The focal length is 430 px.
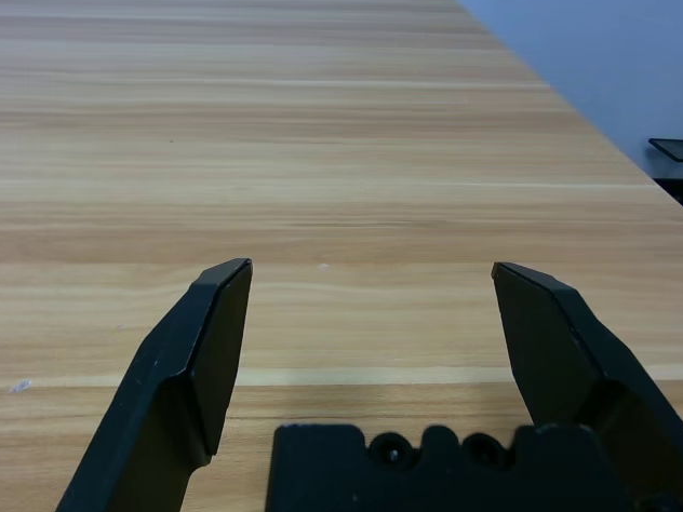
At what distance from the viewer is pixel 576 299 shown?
9.7 centimetres

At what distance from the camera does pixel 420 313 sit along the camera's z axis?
21.9 cm

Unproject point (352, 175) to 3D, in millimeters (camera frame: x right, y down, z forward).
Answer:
(8, -59, 315)

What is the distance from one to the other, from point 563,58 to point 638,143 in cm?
27.7

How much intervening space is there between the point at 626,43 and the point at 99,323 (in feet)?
3.29

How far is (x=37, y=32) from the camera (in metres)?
0.52

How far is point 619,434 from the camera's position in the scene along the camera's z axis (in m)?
0.08

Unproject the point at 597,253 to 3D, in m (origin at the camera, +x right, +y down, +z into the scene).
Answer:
(0.153, -0.002, 0.255)

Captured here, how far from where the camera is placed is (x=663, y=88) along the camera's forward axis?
0.87 meters

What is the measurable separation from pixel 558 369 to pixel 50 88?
0.58 m

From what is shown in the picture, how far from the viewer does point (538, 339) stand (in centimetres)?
10.2

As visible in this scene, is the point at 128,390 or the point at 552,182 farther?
the point at 552,182

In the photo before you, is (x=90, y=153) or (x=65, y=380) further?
(x=90, y=153)

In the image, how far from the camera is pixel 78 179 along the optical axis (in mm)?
329

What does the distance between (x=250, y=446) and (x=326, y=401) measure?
3.6 centimetres

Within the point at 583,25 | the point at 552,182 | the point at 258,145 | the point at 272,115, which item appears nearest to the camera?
the point at 552,182

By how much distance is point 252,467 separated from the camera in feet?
0.53

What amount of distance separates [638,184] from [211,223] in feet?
1.00

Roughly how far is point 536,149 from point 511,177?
0.06m

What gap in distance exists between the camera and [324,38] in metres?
0.60

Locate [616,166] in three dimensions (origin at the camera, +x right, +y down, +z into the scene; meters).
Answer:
(0.211, -0.068, 0.327)

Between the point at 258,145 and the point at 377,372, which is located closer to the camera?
the point at 377,372

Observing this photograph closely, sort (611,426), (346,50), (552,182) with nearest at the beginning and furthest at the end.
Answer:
(611,426) → (552,182) → (346,50)
